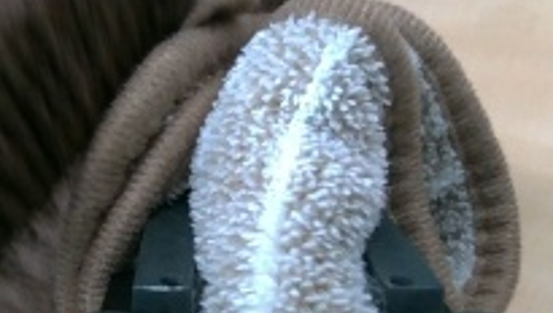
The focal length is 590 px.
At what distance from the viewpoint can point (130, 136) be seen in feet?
0.300

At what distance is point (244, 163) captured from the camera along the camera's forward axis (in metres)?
0.088

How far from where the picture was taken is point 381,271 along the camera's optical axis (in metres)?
0.081

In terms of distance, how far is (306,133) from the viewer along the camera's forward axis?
89 millimetres

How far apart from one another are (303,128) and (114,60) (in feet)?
0.107

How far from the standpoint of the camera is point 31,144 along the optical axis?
10.6 centimetres

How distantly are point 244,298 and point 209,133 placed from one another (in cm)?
2.9

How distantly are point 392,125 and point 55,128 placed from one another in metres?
0.056

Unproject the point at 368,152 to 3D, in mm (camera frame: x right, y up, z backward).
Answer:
(14, 0, -93)

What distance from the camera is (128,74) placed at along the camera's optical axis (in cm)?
9.9

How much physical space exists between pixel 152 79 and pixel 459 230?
0.261ft

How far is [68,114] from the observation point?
0.090 metres

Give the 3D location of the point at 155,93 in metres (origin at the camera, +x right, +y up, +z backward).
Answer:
(-0.020, 0.010, -0.094)

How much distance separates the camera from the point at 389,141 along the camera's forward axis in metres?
0.105

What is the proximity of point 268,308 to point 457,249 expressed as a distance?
0.075 m

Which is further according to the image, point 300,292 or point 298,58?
point 298,58

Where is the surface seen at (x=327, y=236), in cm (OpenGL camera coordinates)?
(0.7, -1.1, -8.2)

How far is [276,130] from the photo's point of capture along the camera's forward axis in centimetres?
9.0

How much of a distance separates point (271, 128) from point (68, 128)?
32 mm
